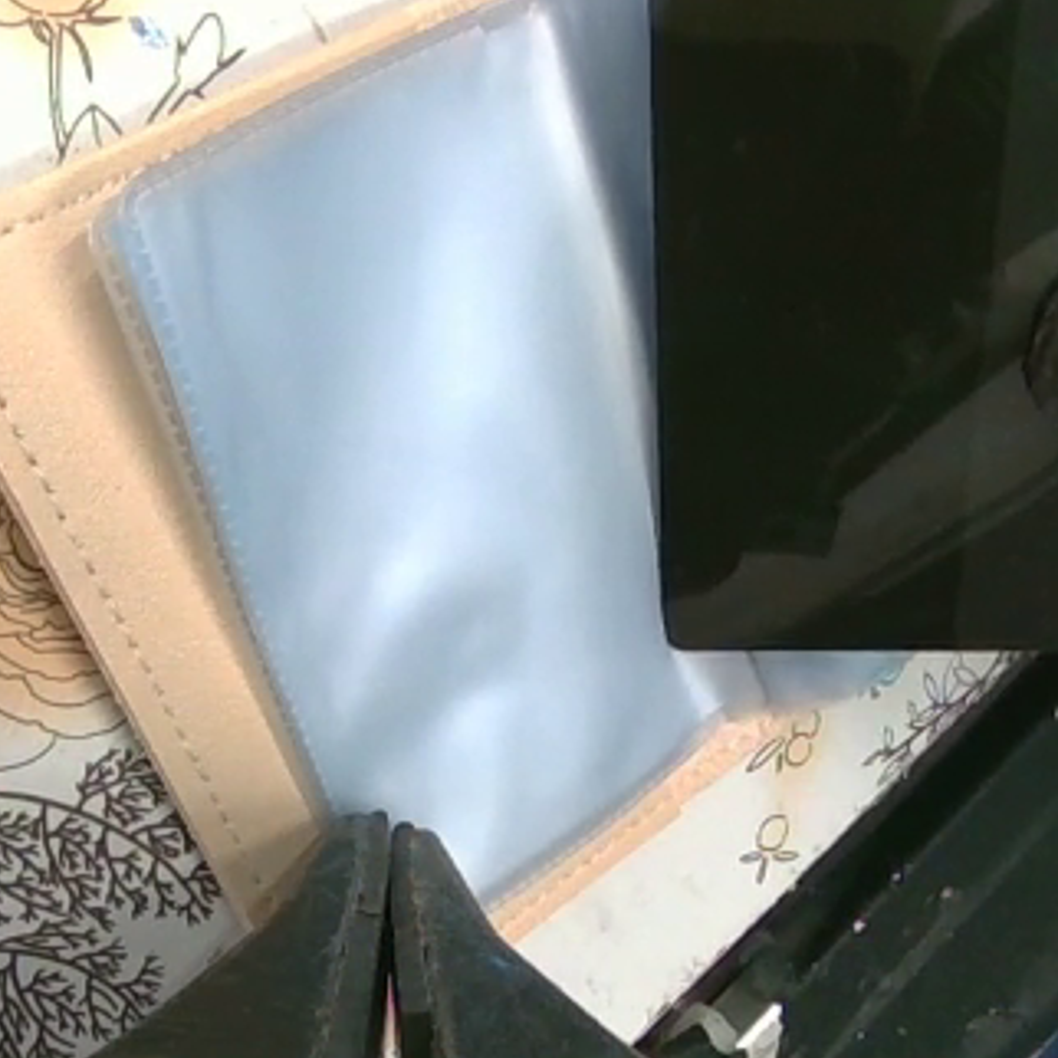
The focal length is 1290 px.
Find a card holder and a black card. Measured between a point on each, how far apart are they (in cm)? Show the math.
Card holder: at (300, 366), depth ~ 12.9 cm
Black card: at (921, 96), depth ~ 12.9 cm
Gap across the image ~ 6.8 cm
Depth gap = 12.9 - 12.9 = 0.0 cm
Straight-line distance = sqrt(gap across the image**2 + depth gap**2) = sqrt(6.8**2 + 0.0**2) = 6.8 cm
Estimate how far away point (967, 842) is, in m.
0.22
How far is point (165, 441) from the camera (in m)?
0.13
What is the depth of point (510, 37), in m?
0.13
